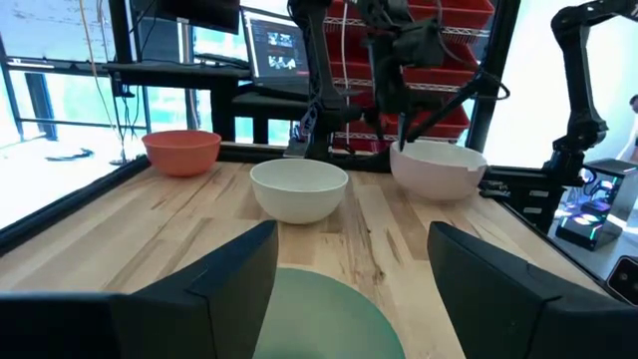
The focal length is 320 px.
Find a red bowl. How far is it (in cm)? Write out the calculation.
Location: (182, 151)
Opposite edges: (148, 153), (217, 153)
Size in the image = 217 - 148 = 69 px
Actual size ≈ 12.6 cm
Distance from the camera = focal length × actual size / size in the image = 320 × 12.6 / 69 = 58.4 cm
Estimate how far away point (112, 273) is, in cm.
34.9
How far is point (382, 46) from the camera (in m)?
0.538
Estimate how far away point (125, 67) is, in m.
1.045
